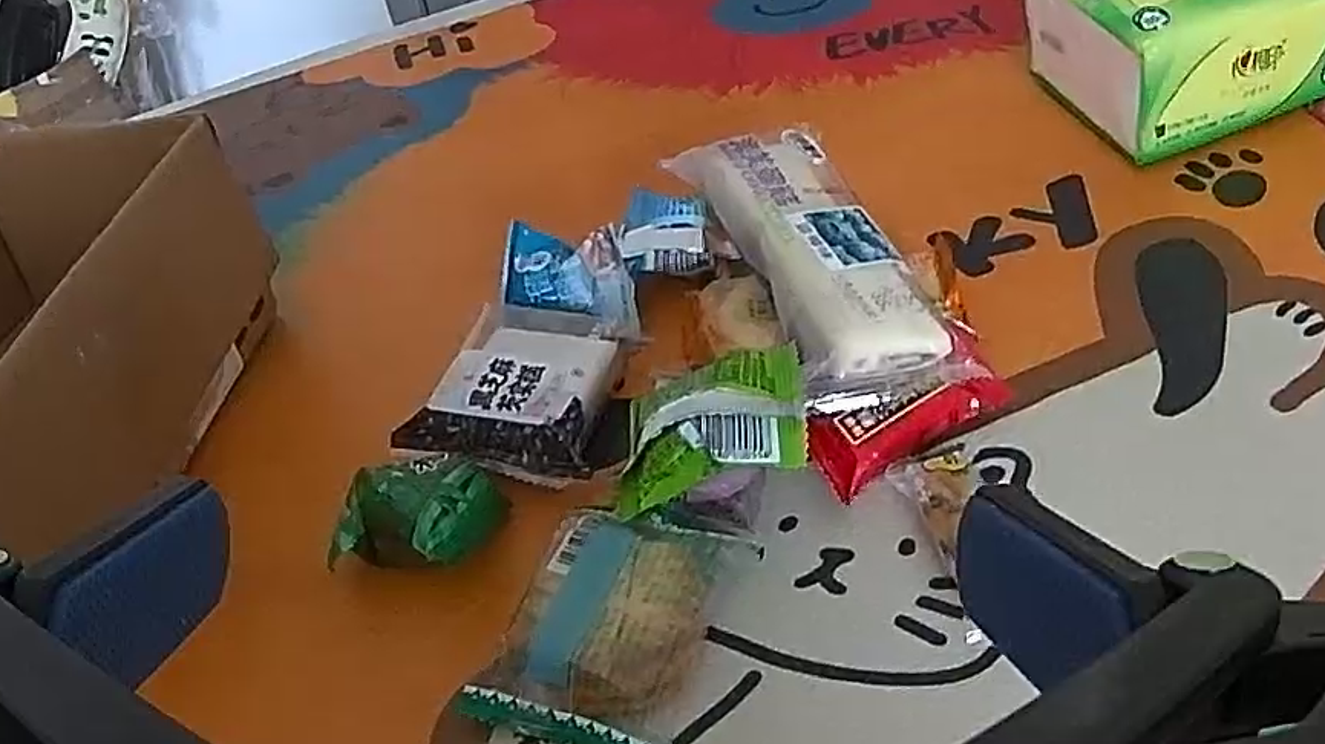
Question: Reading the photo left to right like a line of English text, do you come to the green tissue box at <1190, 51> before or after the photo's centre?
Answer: after

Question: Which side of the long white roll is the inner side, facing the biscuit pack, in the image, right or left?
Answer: left

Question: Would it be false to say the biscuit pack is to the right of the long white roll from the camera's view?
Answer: yes

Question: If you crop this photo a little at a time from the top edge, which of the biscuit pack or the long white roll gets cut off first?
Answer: the long white roll

